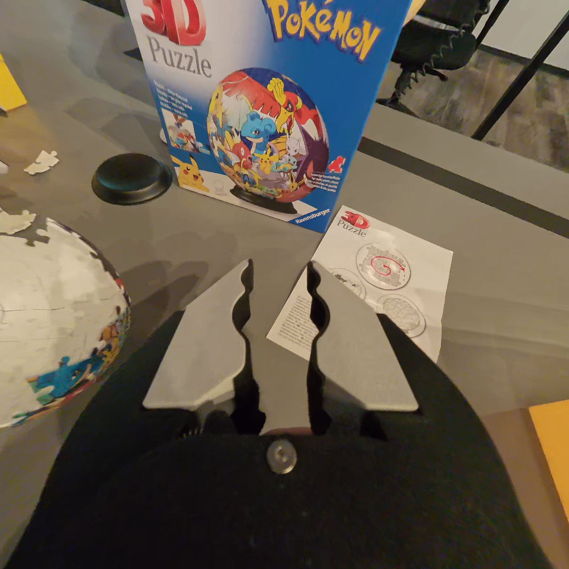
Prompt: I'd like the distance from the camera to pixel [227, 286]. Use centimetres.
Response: About 10.8 centimeters from the camera.

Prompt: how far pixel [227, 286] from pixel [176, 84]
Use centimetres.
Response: Looks like 21.2 centimeters.

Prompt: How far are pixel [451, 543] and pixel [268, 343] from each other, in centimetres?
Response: Straight line: 18.9 centimeters.

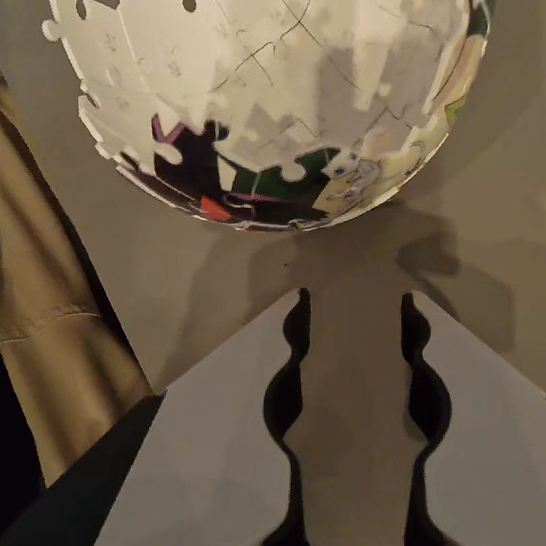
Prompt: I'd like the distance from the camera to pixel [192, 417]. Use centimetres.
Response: About 9.0 centimeters from the camera.

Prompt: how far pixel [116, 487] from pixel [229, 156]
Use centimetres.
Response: Looks like 9.0 centimeters.

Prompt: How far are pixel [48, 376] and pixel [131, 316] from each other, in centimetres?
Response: Straight line: 7.1 centimeters.

